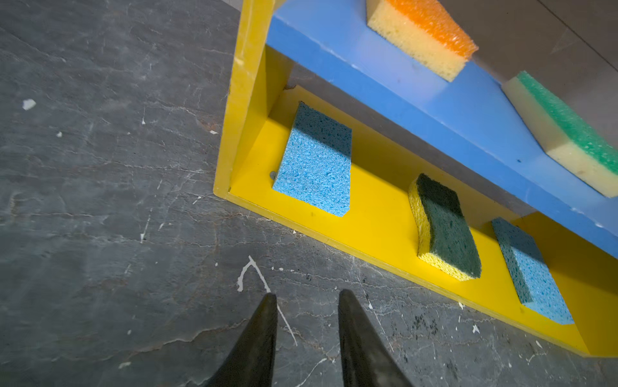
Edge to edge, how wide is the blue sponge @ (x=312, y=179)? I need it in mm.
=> 75 mm.
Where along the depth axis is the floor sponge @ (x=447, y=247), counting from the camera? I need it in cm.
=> 23.3 cm.
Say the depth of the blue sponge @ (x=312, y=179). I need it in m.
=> 0.212 m.
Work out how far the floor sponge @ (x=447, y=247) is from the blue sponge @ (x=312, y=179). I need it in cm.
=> 16.3 cm.
